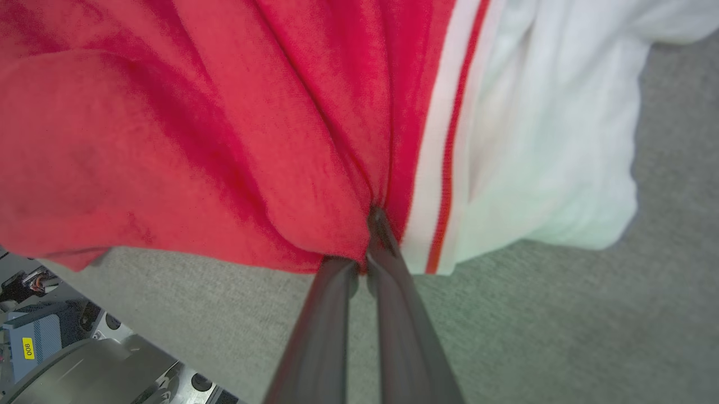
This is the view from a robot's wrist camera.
The picture puts the spot at pixel (501, 57) at a depth of 0.089 m.
Along the camera's viewing axis, the spot at pixel (549, 120) is 0.088 m out.
The distance between the lens and the spot at pixel (561, 39) is 0.085 m.
In this image, the spot at pixel (478, 368) is behind the spot at pixel (644, 108) by roughly 0.021 m.
